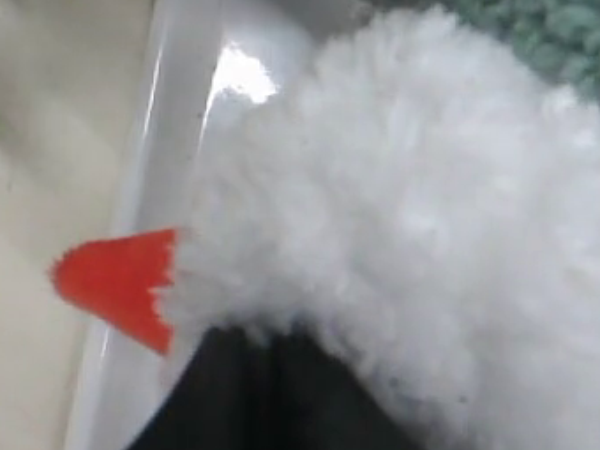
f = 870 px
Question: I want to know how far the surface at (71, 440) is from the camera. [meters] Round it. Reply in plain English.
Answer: It's about 0.26 meters away.

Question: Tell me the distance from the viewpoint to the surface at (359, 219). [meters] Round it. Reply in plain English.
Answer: Roughly 0.12 meters.

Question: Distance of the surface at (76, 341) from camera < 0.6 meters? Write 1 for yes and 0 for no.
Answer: 1

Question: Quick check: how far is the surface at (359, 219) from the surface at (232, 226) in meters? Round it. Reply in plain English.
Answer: That's roughly 0.02 meters.

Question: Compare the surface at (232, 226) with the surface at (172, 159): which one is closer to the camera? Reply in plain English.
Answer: It looks like the surface at (232, 226) is nearer.

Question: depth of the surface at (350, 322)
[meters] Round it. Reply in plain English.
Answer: It's roughly 0.12 meters from the lens.

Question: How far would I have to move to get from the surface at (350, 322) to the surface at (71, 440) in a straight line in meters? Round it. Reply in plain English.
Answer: Around 0.16 meters, point to point.

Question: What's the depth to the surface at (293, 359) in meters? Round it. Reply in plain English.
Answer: Depth: 0.10 meters.

